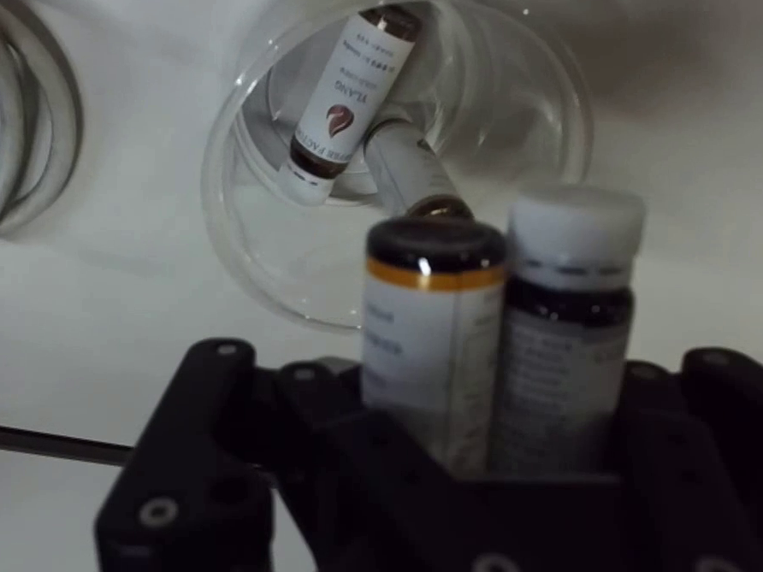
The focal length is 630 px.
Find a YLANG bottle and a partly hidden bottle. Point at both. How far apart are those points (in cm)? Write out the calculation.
YLANG bottle: at (353, 88), depth: about 21.7 cm
Partly hidden bottle: at (409, 166), depth: about 20.7 cm
Difference across the image: about 3.4 cm
Depth difference = 21.7 - 20.7 = 1.0 cm
Straight-line distance = sqrt(difference across the image^2 + depth difference^2) = sqrt(3.4^2 + 1.0^2) = 3.5 cm
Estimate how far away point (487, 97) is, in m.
0.257
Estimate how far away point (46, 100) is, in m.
0.220
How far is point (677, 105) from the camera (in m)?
0.276
